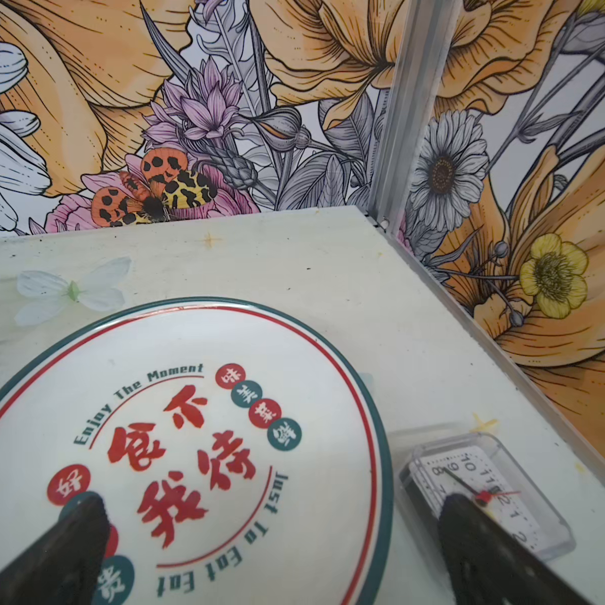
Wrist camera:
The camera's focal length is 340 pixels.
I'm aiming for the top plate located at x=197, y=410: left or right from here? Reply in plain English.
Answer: Relative to my fingers, the top plate located at x=197, y=410 is on my left.
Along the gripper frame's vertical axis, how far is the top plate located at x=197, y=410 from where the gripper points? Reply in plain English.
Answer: The gripper's vertical error to the top plate located at x=197, y=410, expressed in its own frame, is 4.2 centimetres down.
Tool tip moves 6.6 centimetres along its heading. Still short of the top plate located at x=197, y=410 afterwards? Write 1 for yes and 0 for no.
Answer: 1
